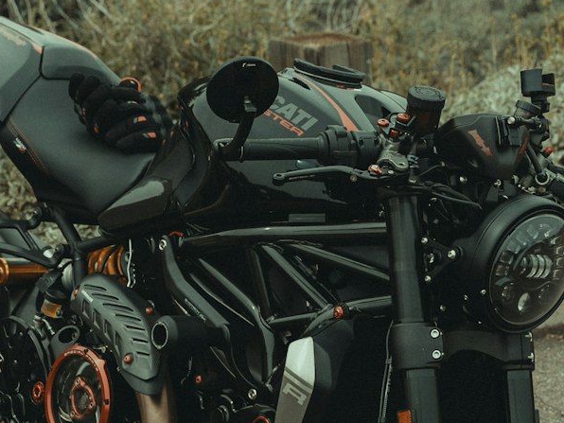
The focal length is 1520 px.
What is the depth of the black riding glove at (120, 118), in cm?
385.7
